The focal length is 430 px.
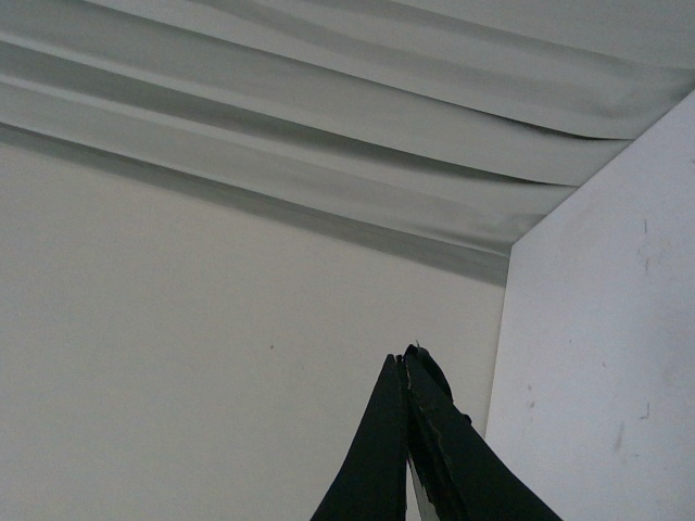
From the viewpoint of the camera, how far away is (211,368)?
81.3cm

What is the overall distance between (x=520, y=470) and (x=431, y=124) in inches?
21.04

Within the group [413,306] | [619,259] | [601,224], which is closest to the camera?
[619,259]

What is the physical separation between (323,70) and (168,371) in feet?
1.97

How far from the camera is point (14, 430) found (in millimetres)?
758

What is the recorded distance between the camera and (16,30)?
574mm

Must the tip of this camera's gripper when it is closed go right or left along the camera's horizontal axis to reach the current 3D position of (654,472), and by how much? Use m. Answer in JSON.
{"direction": "right", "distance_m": 0.287}

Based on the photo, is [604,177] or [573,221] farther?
[573,221]

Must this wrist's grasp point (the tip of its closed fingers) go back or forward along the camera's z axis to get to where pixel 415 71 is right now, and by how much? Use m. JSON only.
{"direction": "forward", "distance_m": 0.409}

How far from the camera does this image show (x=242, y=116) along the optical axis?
25.68 inches

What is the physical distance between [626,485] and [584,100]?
0.44 meters

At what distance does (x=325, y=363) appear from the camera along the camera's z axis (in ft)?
2.73

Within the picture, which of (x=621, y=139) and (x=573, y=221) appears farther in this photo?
(x=573, y=221)

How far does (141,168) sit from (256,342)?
0.45 meters

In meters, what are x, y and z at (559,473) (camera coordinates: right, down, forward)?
(0.276, 0.272, 0.560)

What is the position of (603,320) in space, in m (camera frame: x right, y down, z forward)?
(0.331, 0.071, 0.557)

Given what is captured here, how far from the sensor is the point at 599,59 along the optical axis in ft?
1.53

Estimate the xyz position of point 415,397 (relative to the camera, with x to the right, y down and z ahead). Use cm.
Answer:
(1.3, 2.5, 8.1)

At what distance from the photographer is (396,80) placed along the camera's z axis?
527 millimetres

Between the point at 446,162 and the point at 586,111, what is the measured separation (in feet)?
0.67

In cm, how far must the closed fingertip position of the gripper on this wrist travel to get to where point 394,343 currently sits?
77.1

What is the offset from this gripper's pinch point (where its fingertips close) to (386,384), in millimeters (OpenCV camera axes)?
(-1, 1, -16)

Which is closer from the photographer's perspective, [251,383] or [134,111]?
[134,111]

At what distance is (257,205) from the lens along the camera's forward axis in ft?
3.00

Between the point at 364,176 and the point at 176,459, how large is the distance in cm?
59.9

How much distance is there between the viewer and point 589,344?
0.57 meters

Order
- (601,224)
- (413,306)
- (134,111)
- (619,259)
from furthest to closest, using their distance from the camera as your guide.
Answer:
(413,306) > (134,111) > (601,224) > (619,259)
